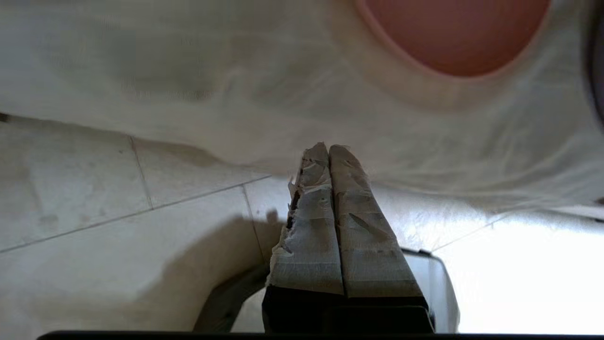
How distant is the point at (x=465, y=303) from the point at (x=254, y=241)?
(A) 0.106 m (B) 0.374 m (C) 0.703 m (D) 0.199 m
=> C
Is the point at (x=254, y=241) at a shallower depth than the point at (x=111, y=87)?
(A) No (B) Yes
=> A
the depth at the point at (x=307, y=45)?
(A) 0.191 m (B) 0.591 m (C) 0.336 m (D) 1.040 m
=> A
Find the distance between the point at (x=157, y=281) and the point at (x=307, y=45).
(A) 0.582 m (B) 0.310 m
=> A
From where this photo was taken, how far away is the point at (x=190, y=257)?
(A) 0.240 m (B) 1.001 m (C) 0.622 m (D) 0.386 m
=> C
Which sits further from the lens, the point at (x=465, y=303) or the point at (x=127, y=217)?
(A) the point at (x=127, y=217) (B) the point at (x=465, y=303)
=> B
